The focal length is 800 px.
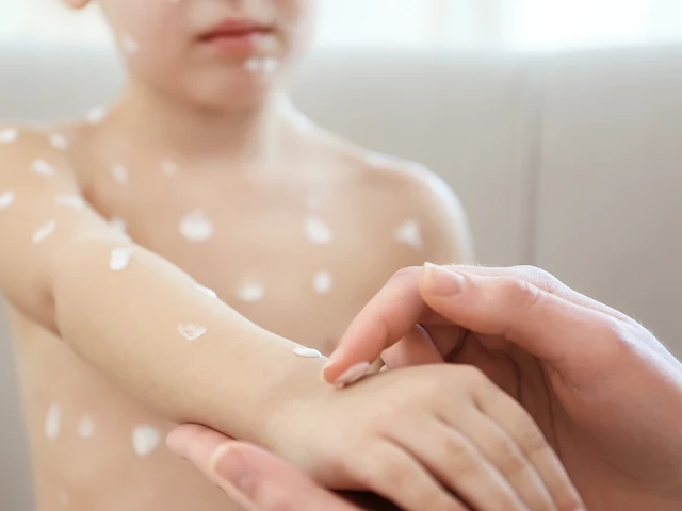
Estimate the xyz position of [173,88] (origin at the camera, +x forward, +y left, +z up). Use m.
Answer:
(0.55, 0.12, 0.11)

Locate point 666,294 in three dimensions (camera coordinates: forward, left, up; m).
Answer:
(0.79, -0.32, -0.04)

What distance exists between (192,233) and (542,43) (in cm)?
52

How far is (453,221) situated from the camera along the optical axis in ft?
2.18

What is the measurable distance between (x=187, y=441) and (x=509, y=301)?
6.8 inches

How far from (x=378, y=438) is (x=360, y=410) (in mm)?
19

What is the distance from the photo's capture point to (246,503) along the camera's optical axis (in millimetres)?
329

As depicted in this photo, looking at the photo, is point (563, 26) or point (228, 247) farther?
point (563, 26)

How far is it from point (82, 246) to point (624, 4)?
672mm

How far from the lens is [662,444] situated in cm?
38

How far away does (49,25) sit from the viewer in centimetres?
87

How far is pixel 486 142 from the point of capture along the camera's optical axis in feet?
2.82

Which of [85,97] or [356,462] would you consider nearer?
[356,462]

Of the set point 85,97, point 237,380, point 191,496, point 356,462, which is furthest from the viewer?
point 85,97

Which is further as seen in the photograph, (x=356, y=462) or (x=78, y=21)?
(x=78, y=21)

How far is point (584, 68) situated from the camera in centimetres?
84

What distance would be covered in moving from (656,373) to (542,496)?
87 mm

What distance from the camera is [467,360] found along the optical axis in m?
0.43

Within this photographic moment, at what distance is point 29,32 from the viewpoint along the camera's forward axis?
0.86 meters

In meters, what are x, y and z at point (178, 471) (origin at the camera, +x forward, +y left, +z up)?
(0.53, 0.11, -0.14)

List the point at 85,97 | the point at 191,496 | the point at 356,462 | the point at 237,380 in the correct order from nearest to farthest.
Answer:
the point at 356,462, the point at 237,380, the point at 191,496, the point at 85,97

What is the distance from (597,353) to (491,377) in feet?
0.26

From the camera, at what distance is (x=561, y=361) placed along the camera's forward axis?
36 cm
